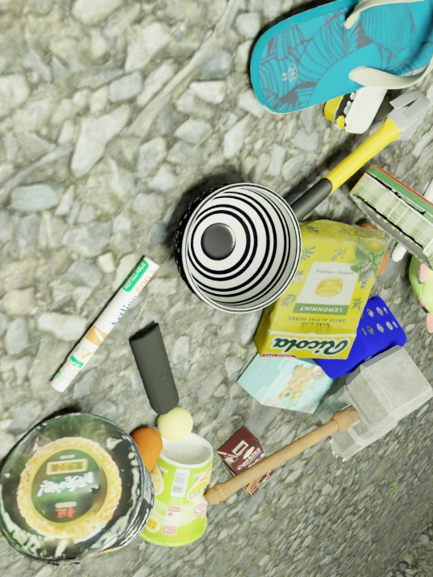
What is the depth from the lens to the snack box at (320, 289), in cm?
88.2
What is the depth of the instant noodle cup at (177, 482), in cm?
88.8
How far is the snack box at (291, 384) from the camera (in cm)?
100.6
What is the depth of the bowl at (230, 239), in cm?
69.6
